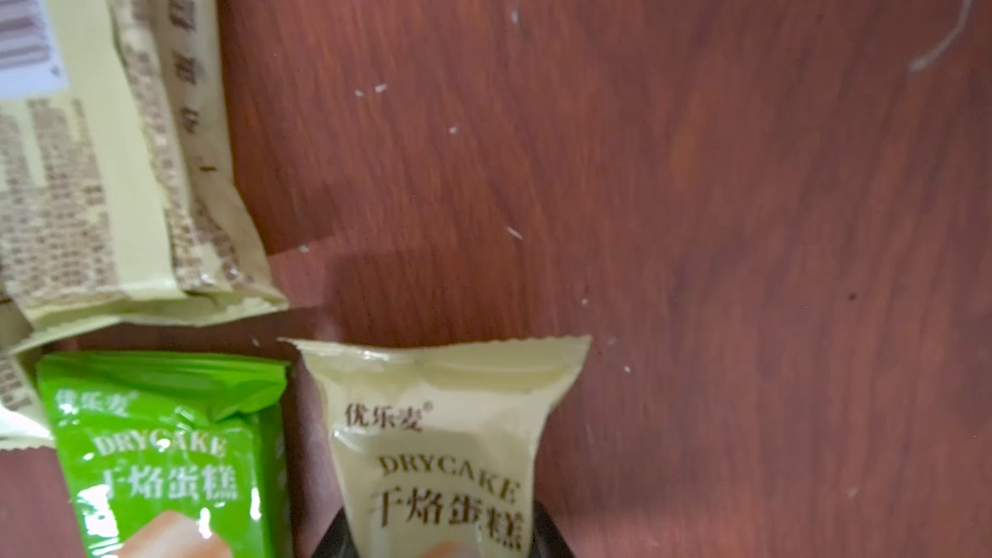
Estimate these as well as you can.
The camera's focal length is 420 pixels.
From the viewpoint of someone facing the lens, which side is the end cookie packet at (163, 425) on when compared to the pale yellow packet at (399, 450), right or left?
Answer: Right
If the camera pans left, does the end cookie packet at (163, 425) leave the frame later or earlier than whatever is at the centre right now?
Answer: Later
